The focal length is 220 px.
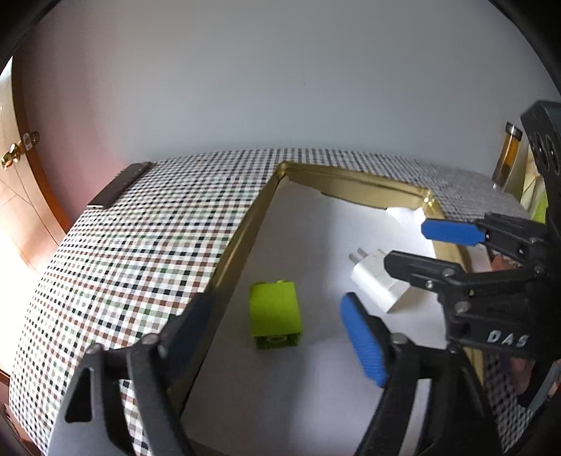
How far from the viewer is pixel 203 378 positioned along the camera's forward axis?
0.394 feet

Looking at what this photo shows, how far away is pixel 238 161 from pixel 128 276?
0.273 meters

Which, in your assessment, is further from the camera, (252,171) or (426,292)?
(252,171)

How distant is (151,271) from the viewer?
194mm

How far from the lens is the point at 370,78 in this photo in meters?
0.300

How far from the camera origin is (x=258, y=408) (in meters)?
0.106

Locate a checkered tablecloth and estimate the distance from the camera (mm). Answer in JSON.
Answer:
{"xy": [147, 253], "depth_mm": 212}

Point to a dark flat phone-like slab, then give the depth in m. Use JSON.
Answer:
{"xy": [121, 184], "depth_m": 0.325}

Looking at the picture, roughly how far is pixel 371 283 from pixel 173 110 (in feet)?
1.523

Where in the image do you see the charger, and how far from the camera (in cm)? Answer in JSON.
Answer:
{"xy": [377, 284], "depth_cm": 15.2}

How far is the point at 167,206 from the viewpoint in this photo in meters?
0.274

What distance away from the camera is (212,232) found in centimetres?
23.4

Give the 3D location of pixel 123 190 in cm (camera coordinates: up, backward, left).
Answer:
(9.1, -32.0, 28.0)

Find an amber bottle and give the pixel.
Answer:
(508,152)

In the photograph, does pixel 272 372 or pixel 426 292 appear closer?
pixel 272 372

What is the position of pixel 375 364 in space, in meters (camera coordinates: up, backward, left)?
(-0.046, -0.062, -0.037)

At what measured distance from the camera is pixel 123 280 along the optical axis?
18.5cm

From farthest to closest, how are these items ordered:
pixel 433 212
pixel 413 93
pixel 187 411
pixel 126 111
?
pixel 126 111 → pixel 413 93 → pixel 433 212 → pixel 187 411

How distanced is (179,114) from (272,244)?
14.49 inches

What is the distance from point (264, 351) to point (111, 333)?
0.473 feet

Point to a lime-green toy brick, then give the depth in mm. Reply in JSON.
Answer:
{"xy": [275, 318], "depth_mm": 124}

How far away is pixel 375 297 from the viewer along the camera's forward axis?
0.512ft

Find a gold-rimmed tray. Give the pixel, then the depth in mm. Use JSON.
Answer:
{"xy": [245, 241], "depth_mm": 176}
